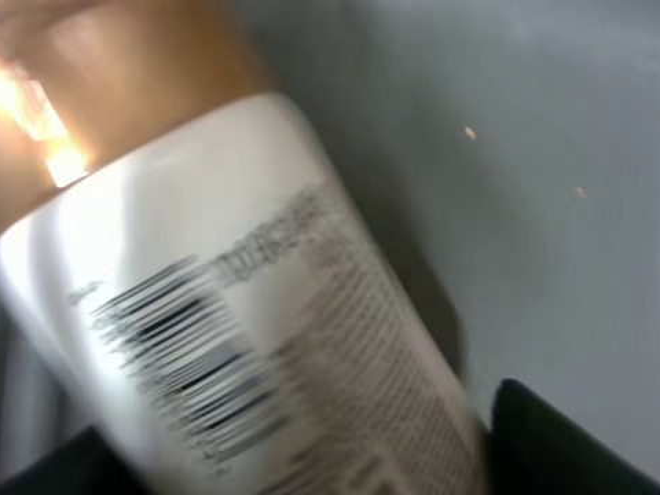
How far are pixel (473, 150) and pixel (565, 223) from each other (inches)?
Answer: 1.6
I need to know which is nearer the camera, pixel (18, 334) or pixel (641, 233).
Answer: pixel (18, 334)
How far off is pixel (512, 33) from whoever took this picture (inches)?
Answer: 5.7
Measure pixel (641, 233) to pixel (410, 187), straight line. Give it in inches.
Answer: 3.4
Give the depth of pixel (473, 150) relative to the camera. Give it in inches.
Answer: 5.7
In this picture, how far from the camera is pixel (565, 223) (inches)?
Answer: 6.0
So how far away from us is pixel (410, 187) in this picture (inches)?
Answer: 5.5
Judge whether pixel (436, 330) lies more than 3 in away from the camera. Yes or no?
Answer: Yes
